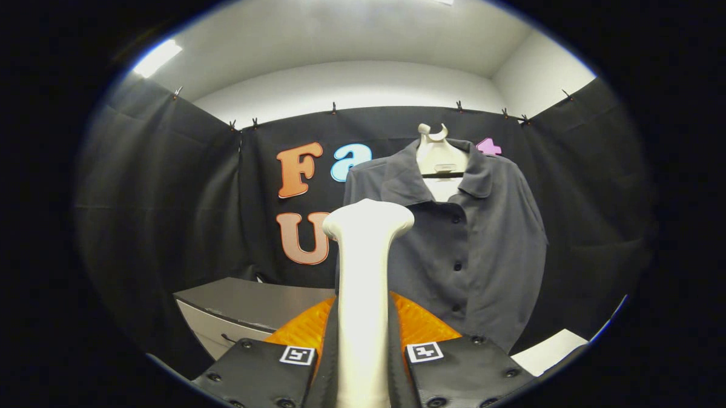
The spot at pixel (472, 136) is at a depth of 41.1 inches.
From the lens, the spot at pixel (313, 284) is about 39.9 inches away.
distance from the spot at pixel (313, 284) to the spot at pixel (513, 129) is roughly 71.3 inches
